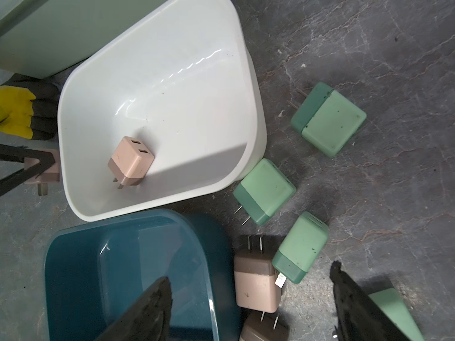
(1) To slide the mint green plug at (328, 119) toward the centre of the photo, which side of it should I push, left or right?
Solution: Right.
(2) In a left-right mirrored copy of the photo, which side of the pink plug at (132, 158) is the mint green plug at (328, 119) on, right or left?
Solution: Left.
